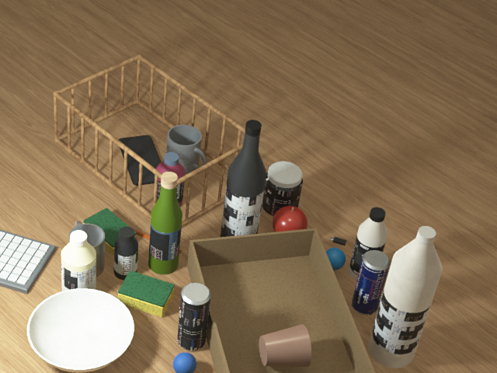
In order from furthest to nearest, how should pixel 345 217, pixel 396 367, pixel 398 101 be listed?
1. pixel 398 101
2. pixel 345 217
3. pixel 396 367

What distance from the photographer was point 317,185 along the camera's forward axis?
226.7cm

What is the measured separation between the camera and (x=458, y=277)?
6.876 feet

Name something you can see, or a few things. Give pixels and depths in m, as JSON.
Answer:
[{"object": "can", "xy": [193, 316], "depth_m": 1.810}, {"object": "bottle", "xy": [245, 186], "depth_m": 1.968}]

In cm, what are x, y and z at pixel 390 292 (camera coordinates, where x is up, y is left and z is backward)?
(-18.7, -25.0, -179.6)

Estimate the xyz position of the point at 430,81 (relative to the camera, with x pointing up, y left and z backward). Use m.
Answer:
(0.272, -0.470, -2.624)

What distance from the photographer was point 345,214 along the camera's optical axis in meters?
2.205

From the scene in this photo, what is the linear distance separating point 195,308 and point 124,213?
1.344ft

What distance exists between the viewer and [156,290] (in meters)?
1.933

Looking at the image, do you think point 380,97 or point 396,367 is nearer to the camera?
point 396,367

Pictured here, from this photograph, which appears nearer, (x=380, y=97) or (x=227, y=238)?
(x=227, y=238)

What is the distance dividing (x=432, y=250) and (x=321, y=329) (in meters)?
0.317

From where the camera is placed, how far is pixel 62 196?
2154 millimetres

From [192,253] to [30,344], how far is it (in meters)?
0.364

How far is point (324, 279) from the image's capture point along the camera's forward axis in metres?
2.003

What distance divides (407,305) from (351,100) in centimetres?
85.2

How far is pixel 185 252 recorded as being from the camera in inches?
81.39

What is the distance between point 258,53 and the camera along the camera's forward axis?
2.639 meters
